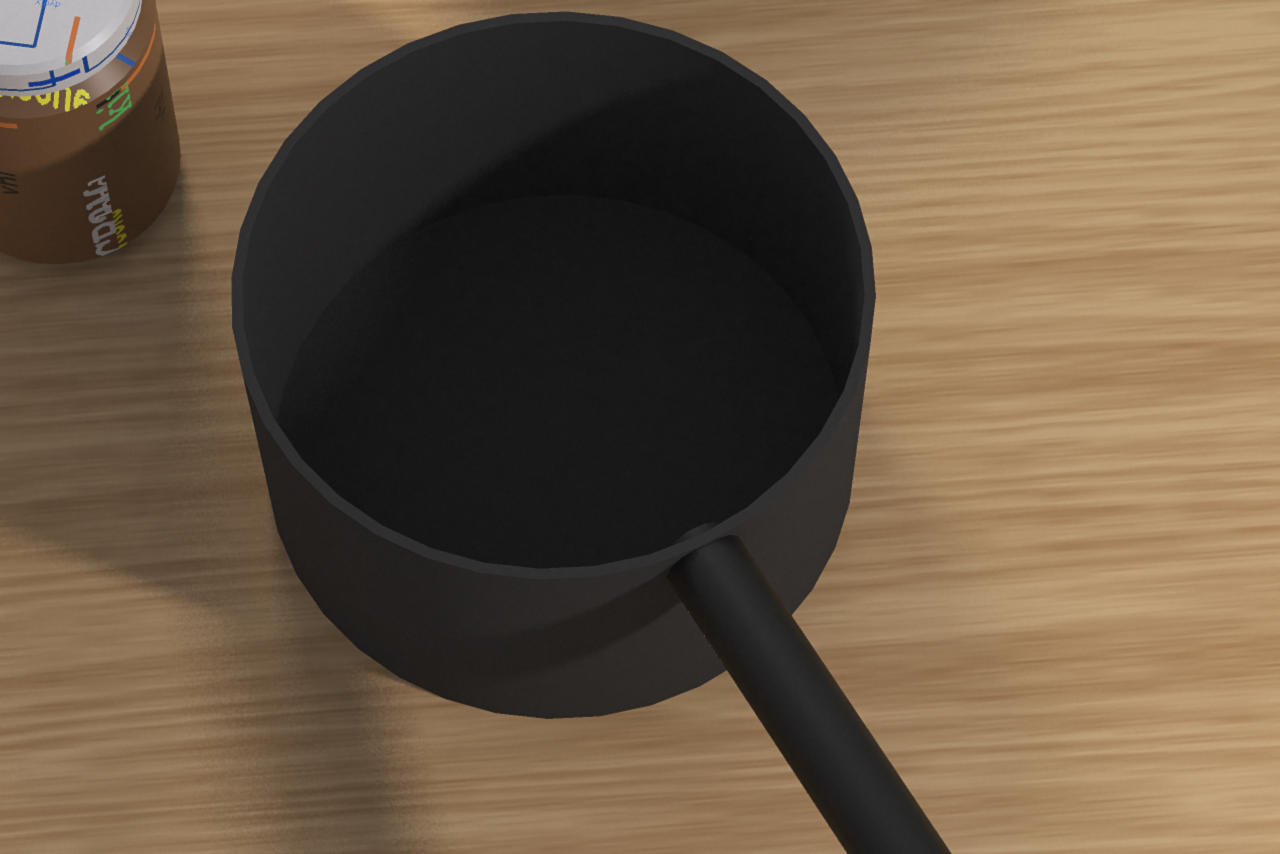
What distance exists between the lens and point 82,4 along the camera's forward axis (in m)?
1.370

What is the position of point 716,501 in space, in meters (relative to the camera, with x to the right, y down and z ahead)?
(0.021, 0.021, 1.417)

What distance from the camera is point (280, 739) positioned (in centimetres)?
139.0

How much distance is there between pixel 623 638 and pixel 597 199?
0.545 feet

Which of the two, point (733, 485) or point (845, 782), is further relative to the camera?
point (733, 485)

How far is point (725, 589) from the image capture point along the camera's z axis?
130.2 centimetres

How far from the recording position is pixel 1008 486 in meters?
1.423

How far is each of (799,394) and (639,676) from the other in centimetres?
10.6

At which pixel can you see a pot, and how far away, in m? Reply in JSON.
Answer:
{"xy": [571, 381], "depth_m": 1.434}

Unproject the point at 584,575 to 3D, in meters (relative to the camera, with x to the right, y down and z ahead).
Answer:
(-0.014, 0.038, 1.306)

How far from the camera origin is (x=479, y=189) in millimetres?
1452

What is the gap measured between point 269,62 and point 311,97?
1.7 centimetres

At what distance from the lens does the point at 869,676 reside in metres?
1.397

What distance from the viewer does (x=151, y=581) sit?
55.57 inches

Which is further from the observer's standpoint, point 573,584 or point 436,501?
point 436,501

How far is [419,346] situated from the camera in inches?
56.67

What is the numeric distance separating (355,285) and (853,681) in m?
0.185
